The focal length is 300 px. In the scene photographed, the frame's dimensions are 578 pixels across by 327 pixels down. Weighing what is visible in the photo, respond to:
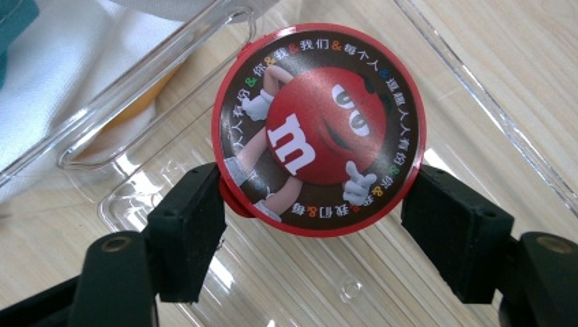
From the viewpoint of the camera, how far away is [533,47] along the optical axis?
0.581 feet

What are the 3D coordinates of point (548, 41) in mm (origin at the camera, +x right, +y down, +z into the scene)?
(157, -73, 178)

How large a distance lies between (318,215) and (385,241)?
0.104 meters

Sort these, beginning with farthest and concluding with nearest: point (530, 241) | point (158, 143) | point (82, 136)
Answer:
point (158, 143) → point (82, 136) → point (530, 241)

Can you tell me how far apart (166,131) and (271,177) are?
0.348ft

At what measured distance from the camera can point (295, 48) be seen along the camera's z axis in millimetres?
78

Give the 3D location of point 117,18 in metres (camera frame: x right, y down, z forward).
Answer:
(-0.072, -0.061, 0.124)

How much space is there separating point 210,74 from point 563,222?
8.77 inches

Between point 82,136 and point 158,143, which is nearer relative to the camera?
point 82,136

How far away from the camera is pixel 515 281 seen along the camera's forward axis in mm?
64

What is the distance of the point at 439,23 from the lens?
0.573 feet

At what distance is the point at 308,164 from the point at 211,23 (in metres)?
0.059

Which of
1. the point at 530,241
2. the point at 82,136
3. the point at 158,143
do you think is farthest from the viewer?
the point at 158,143

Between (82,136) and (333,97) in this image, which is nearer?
(333,97)

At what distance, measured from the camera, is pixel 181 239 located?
6.6 centimetres

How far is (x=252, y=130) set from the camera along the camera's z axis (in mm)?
78

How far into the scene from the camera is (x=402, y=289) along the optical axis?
0.166 meters

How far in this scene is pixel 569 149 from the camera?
0.579ft

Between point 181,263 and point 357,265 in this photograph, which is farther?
point 357,265

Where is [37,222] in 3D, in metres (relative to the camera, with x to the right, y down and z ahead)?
(-0.135, 0.032, 0.158)

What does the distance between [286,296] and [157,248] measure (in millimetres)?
115

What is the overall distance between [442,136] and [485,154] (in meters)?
0.028

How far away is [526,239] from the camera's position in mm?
64
